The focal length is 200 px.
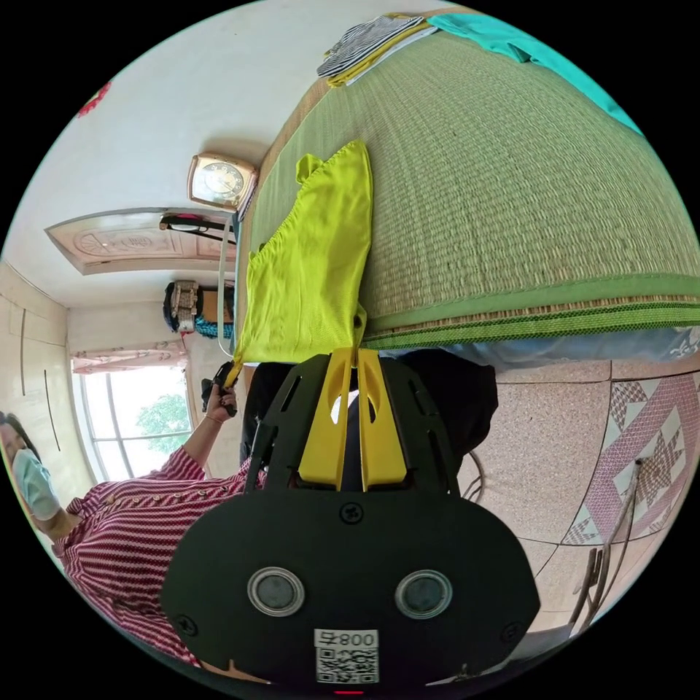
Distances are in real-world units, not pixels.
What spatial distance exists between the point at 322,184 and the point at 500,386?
0.685 metres

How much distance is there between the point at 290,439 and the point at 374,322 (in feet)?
0.519

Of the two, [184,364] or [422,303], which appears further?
[184,364]

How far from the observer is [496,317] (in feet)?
0.387

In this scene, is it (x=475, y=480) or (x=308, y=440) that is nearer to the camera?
(x=308, y=440)

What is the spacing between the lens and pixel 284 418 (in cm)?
7.7

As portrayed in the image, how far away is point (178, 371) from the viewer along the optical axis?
2177 millimetres

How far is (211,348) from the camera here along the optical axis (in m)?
2.400

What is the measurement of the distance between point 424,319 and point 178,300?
236.1 cm

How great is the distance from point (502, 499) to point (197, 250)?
2.532 metres

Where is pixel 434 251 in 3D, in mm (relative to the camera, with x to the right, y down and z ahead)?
(68, -86, 150)

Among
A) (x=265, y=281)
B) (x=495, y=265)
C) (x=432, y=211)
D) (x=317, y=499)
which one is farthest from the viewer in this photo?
(x=265, y=281)

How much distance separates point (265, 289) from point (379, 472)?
51.6 centimetres

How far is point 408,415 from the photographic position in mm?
79

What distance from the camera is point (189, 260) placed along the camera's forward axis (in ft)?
4.857

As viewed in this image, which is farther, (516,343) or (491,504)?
(491,504)

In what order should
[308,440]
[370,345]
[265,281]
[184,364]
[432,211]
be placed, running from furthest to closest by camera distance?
[184,364] > [265,281] > [370,345] > [432,211] > [308,440]

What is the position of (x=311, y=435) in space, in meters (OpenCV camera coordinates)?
(-0.015, 0.030, 0.072)

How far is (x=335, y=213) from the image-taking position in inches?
8.86

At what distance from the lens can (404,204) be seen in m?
0.169

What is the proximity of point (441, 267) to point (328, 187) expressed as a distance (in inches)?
8.55

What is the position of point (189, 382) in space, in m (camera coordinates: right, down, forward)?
(-2.197, 0.367, 2.212)

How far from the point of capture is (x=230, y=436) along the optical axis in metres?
2.483
